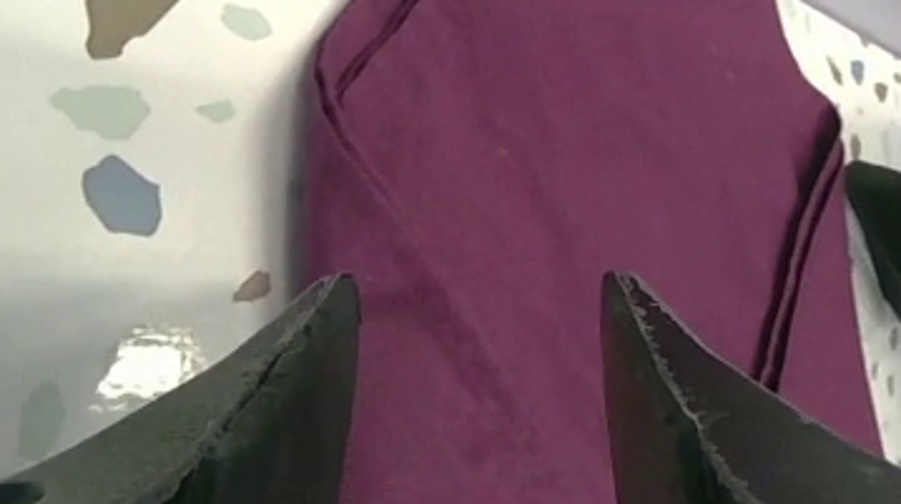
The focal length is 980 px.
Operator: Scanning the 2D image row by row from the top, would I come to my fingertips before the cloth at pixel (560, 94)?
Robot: No.
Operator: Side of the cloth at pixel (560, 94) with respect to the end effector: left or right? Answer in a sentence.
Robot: From the hand's current position, the cloth at pixel (560, 94) is to the right.
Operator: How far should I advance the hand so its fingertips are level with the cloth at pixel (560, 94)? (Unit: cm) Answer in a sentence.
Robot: The approach-axis offset between the TCP and the cloth at pixel (560, 94) is 9.8 centimetres.
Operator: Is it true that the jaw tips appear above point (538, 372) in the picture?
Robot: Yes.
